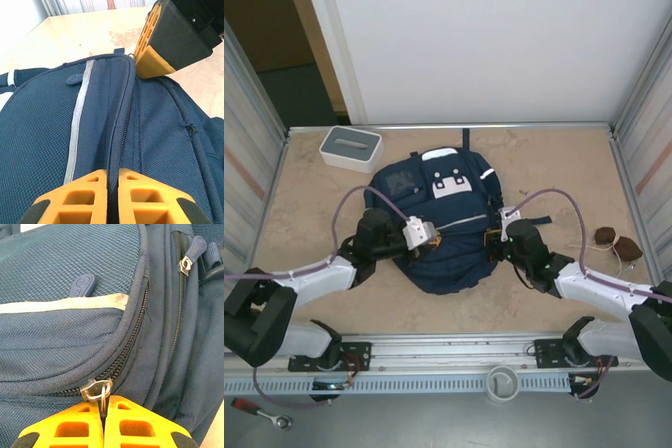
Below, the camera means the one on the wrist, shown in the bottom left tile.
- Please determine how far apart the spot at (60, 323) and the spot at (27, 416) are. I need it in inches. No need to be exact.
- 2in
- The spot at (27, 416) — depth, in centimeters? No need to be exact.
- 10cm
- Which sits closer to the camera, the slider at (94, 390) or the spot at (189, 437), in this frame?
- the spot at (189, 437)
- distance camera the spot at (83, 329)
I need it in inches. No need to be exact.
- 4in
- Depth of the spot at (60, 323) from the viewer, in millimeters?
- 99mm
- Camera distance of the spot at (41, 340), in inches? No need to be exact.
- 4in
